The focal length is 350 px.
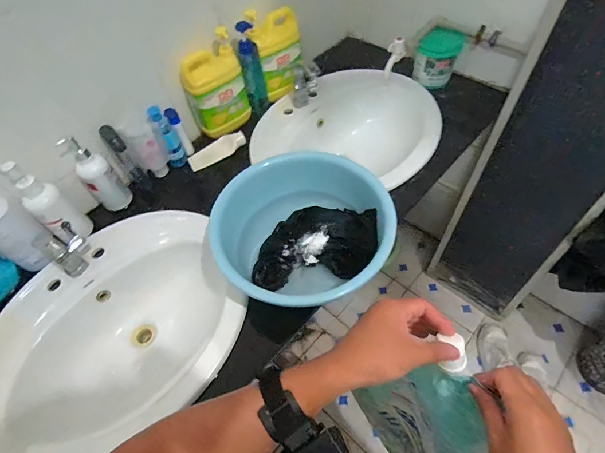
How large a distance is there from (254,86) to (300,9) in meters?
0.32

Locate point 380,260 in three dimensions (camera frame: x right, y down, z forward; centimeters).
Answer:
(12.9, 5.6, 58.0)

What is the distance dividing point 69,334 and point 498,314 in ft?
4.51

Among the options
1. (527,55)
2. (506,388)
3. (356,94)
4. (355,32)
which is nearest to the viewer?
(506,388)

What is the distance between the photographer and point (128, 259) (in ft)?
2.54

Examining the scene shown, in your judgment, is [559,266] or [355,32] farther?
[355,32]

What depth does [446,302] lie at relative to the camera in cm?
143.9

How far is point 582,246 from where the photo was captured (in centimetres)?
97.5

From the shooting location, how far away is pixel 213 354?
2.098ft

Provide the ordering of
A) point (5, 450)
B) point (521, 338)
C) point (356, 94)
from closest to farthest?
1. point (5, 450)
2. point (356, 94)
3. point (521, 338)

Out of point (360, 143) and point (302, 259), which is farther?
point (360, 143)

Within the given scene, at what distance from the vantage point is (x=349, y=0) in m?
1.09

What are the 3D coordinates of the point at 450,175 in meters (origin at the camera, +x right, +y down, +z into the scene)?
(0.536, -0.186, 1.278)

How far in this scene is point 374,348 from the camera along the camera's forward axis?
1.156ft

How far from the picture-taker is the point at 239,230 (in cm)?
71.2

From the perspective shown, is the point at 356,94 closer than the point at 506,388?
No

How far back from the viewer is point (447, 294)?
144.1 cm

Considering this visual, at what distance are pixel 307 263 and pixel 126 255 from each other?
1.355 ft

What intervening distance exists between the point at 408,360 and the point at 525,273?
3.533 feet

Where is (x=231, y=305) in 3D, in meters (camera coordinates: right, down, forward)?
(-0.137, 0.151, 0.674)

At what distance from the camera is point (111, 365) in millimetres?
758

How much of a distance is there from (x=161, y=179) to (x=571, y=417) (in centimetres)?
151.5

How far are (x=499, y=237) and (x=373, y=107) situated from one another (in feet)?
2.08
